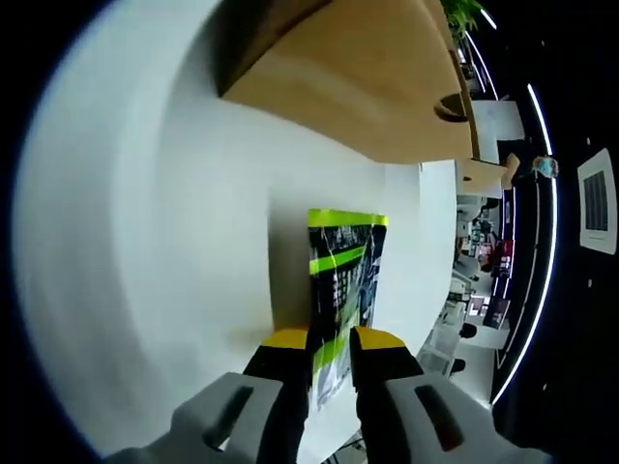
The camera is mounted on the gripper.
**Question:** How far into the scene is point (169, 278), counting from the camera in inches? Tell me briefly.
**Answer:** The camera is separated from point (169, 278) by 2.7 in.

**Question:** Can you tell how much farther the camera is from point (398, 166) than from point (196, 181) in inches? Tell me briefly.
**Answer:** Relative to point (196, 181), point (398, 166) is further back by 6.1 in.

**Question:** depth of point (220, 234)
Measure in inches. Tell me briefly.
**Answer:** The scene depth at point (220, 234) is 3.4 in.

**Question:** Which has the larger distance to the camera, point (425, 242) or point (359, 116)? Answer in a sentence.
**Answer:** Of point (425, 242) and point (359, 116), the more distant from the viewpoint is point (425, 242).

**Question:** Can you tell how far point (214, 330) is from the camera in inches? Tell me briefly.
**Answer:** The scene depth at point (214, 330) is 3.3 in.

**Question:** How far off is point (425, 242) from point (398, 166) in inches? Answer in a sentence.
**Answer:** The vector from point (398, 166) to point (425, 242) has a length of 6.8 in.

**Question:** How long would a straight line from point (169, 278) to point (196, 181) be in inches? Tell me briefly.
**Answer:** Point (169, 278) and point (196, 181) are 1.8 in apart.

**Question:** Find the real distance, not the image one, between point (359, 116) and point (214, 330). Measure in inches. Tell me briefly.
**Answer:** Between point (359, 116) and point (214, 330), the distance is 5.3 in.

